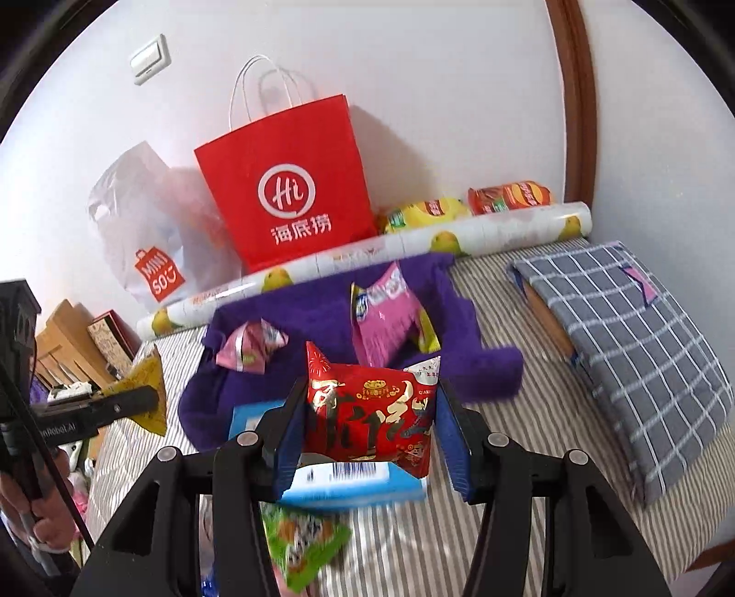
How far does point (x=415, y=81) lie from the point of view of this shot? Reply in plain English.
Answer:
It's about 362 millimeters away.
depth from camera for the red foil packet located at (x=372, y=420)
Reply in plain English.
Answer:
98 millimeters from the camera.
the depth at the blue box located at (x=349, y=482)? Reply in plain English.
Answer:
Approximately 163 millimeters.
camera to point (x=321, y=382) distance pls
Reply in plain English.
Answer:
Depth: 101 millimeters.
